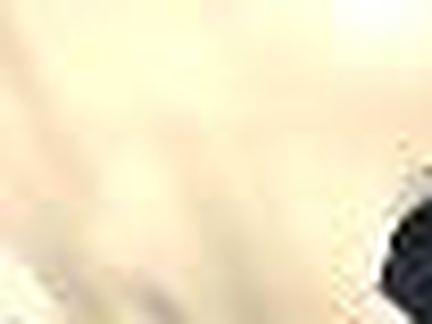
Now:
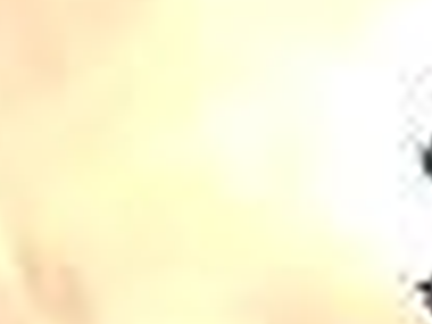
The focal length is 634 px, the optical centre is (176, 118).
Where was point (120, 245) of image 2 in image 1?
out of view
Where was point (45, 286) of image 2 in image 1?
out of view
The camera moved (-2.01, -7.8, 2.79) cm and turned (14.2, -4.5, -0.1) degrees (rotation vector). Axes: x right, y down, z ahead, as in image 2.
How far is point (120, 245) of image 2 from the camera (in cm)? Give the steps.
Same point in image 1: out of view, so can't triangulate
Estimated depth ≈ 26.0 cm
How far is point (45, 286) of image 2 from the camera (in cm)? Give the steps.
Same point in image 1: out of view, so can't triangulate
Estimated depth ≈ 31.7 cm
